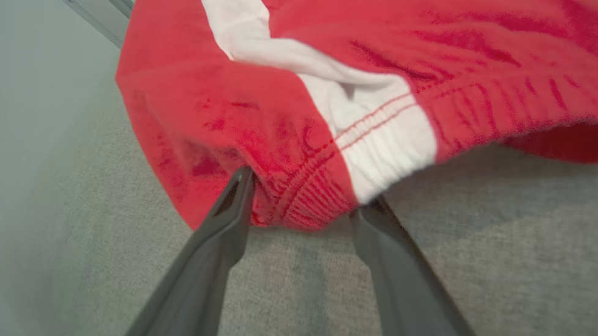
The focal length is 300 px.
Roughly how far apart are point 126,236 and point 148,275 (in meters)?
0.046

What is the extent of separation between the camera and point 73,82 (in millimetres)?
648

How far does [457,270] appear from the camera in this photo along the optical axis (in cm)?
9.3

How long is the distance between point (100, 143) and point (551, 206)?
14.70 inches

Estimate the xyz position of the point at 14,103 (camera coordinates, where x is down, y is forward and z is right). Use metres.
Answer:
(-0.126, 0.545, -0.559)

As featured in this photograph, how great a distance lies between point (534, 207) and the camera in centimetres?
8.9

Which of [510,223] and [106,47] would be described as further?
[106,47]

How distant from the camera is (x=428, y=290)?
0.214 ft

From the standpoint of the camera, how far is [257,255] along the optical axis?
13.6 centimetres

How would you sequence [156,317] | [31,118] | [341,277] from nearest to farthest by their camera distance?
[156,317] < [341,277] < [31,118]

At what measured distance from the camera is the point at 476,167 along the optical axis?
0.102 m

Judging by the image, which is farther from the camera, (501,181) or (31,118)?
(31,118)

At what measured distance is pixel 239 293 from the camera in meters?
0.133

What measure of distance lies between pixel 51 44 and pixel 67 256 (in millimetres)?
583

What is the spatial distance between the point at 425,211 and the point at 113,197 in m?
0.238

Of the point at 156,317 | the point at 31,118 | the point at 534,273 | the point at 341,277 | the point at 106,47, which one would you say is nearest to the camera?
the point at 156,317

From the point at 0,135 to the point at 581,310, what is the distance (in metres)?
0.797

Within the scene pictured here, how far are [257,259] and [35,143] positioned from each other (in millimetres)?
692

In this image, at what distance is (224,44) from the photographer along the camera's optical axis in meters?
0.146

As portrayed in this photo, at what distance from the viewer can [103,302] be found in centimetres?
19.0

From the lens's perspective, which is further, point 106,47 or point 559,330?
point 106,47

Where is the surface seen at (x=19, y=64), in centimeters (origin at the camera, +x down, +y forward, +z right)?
(-20.0, 53.3, -54.1)

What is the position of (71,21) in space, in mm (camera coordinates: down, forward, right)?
(-312, 588, -482)
